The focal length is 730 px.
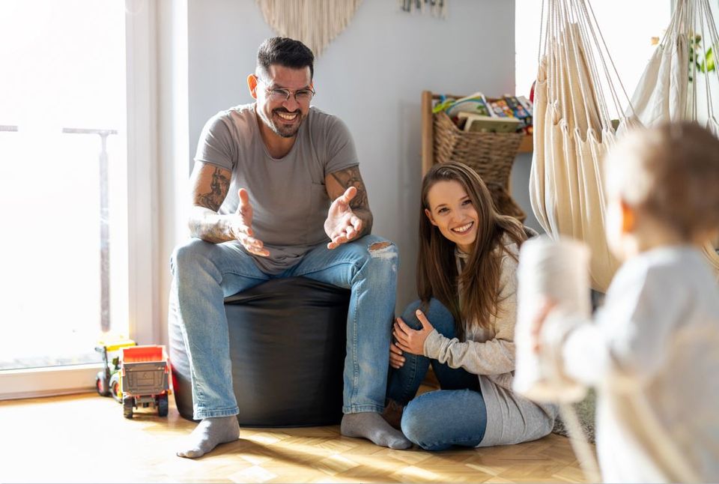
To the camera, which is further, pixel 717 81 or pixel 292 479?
pixel 717 81

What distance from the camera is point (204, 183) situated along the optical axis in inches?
77.9

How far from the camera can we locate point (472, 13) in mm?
2768

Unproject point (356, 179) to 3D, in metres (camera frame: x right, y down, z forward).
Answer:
(-0.01, -0.18, 2.12)

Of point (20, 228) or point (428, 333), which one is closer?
point (428, 333)

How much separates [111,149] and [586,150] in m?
1.55

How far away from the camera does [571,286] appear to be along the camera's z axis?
90 centimetres

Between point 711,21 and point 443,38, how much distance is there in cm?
101

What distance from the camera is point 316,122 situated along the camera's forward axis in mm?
2150

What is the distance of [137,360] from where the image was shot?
7.02 ft

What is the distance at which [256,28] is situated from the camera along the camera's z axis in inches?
95.3

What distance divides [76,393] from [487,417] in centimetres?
139

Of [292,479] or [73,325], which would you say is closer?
[292,479]

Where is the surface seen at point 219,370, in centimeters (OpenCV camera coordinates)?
(-34, 31, 179)

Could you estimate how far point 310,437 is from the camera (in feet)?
6.15

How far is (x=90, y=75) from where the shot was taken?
2.42 meters

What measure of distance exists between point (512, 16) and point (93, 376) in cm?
203

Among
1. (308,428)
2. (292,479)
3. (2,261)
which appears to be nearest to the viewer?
(292,479)

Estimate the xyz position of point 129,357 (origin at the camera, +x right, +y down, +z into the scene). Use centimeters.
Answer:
(-67, 34, 214)

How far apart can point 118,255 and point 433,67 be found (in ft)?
4.29

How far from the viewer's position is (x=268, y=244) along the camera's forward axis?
2.08 meters

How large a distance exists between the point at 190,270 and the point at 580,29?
1160mm

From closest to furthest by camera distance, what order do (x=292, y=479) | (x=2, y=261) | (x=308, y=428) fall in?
(x=292, y=479) → (x=308, y=428) → (x=2, y=261)
